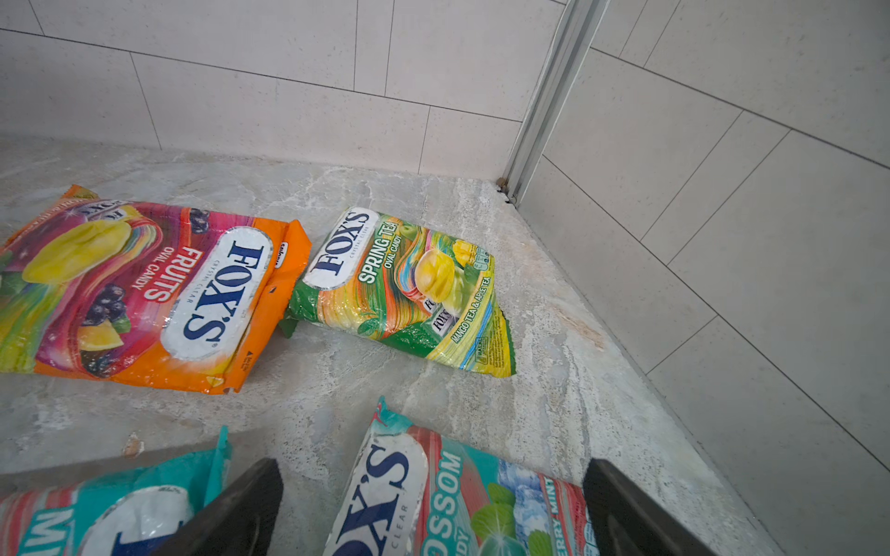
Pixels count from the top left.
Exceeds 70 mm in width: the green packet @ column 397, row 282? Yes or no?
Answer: yes
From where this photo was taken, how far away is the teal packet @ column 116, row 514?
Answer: 117 mm
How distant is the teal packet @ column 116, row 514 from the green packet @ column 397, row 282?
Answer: 167 mm
